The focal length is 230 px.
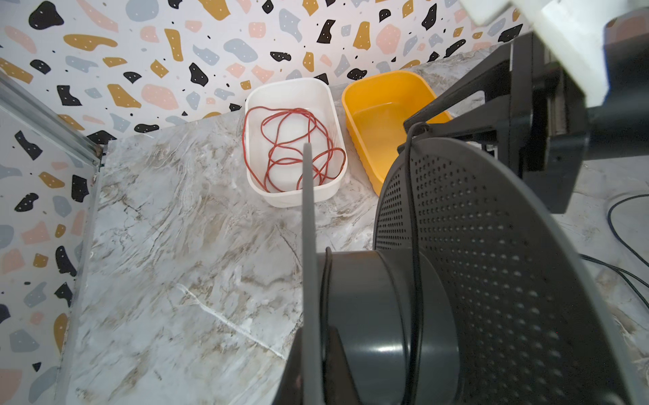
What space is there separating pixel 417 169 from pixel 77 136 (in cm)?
66.2

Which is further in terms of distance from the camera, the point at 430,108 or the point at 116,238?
the point at 116,238

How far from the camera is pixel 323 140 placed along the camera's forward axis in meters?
0.460

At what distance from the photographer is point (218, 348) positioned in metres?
0.325

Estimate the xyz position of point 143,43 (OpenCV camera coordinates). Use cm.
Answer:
(-29.9, -27.1, 38.8)

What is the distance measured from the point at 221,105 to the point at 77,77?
0.759 ft

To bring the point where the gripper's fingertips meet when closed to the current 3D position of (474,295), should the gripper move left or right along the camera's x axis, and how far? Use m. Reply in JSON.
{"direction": "right", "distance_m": 0.059}

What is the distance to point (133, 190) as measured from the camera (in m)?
0.443

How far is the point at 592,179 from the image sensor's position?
39.8 centimetres

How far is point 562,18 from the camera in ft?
0.292

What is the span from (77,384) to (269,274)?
29.3cm

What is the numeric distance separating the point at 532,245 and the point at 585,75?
9.8cm

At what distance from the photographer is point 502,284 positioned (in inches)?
2.90

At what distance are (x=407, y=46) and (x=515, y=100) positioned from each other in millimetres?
511

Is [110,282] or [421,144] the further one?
[110,282]

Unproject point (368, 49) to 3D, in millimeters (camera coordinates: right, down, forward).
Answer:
(106, -339, 504)

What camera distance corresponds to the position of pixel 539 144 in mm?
124

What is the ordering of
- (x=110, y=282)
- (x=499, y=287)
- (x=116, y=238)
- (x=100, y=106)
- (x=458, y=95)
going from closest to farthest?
1. (x=499, y=287)
2. (x=458, y=95)
3. (x=110, y=282)
4. (x=116, y=238)
5. (x=100, y=106)

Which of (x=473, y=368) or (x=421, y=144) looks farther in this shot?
(x=421, y=144)

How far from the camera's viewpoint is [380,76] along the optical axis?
1.434 ft

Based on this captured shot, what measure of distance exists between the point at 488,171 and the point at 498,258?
0.090 ft

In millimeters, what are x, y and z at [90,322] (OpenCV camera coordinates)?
(-353, 156, 349)

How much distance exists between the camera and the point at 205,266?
1.227ft

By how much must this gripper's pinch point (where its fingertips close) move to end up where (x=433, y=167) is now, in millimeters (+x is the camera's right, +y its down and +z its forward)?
(56, -72, 18)

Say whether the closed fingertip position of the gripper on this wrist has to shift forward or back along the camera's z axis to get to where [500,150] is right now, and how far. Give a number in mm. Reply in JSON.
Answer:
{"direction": "forward", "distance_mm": 36}

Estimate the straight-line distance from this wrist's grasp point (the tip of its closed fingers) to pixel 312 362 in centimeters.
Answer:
4.1

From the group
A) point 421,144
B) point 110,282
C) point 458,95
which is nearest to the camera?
point 421,144
